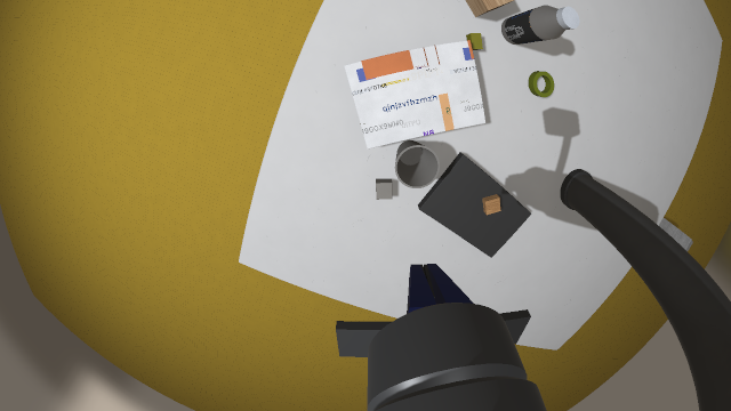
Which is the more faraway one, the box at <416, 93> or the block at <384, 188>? The block is deeper.
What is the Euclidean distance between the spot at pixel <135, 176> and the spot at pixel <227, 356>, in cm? That's roughly 156.1 centimeters.
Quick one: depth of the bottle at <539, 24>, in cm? The depth is 26.6 centimeters.
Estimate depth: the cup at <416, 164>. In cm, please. The camera is 47.3 centimeters from the cup at <416, 164>.
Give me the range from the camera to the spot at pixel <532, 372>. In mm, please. 1956 millimeters or so.
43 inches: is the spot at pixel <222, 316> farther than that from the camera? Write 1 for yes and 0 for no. 1
